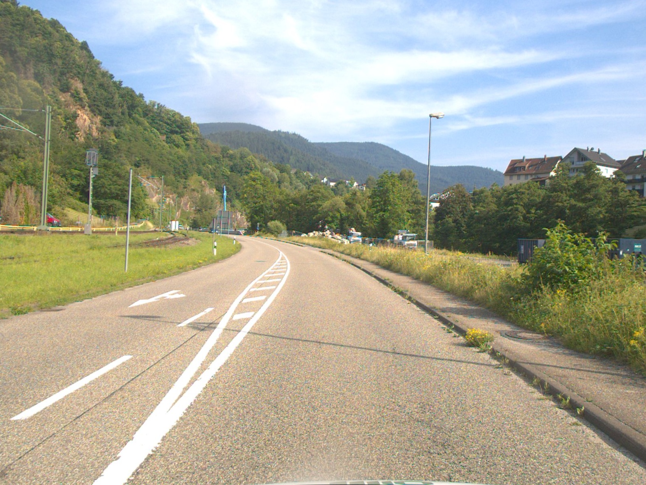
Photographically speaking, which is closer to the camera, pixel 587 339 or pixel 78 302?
pixel 587 339

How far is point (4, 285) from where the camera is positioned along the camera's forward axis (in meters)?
17.2

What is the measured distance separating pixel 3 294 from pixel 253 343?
7.52 metres

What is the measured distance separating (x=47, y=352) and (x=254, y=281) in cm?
1528

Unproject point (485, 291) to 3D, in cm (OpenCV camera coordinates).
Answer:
(388, 111, 1543)

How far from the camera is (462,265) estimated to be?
21.1 meters

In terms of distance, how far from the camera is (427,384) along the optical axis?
6.97 metres

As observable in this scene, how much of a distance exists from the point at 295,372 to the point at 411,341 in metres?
3.00

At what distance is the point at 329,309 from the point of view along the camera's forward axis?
14483mm

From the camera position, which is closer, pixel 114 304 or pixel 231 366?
pixel 231 366

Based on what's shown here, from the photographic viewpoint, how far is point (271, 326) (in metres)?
11.4

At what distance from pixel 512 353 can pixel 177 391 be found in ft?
14.5

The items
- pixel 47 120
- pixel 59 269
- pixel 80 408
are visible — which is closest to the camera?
pixel 80 408

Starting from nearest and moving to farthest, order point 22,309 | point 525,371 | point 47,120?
point 525,371 < point 22,309 < point 47,120

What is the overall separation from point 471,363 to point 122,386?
4201mm

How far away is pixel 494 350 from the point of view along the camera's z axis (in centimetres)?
901

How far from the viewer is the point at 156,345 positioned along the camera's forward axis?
30.6 ft

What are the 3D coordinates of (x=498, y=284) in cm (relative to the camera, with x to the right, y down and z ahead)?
(416, 96, 1534)

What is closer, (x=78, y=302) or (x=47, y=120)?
(x=78, y=302)

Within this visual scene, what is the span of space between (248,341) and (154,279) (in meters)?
14.8

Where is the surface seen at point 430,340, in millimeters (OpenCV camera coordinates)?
(1676, 1456, 10092)

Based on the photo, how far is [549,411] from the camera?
5909 mm

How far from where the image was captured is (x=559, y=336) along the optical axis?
33.3 feet
